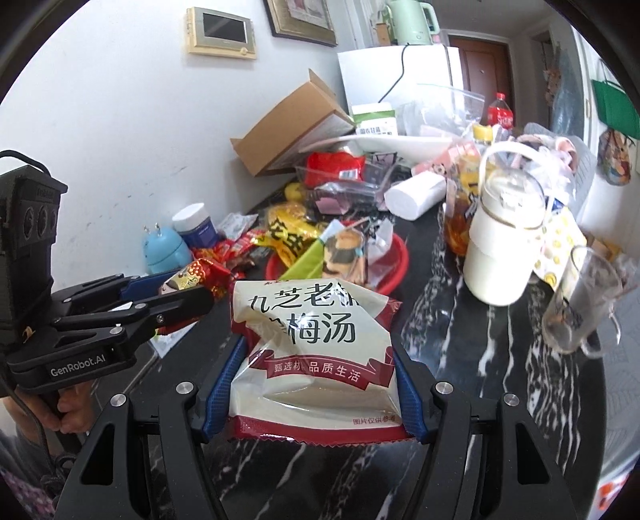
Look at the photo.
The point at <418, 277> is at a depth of 32.9cm.
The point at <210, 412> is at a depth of 6.5cm.
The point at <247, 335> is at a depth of 10.8cm.
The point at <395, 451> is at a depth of 17.1cm.
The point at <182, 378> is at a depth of 26.9cm.
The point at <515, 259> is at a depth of 20.1cm.
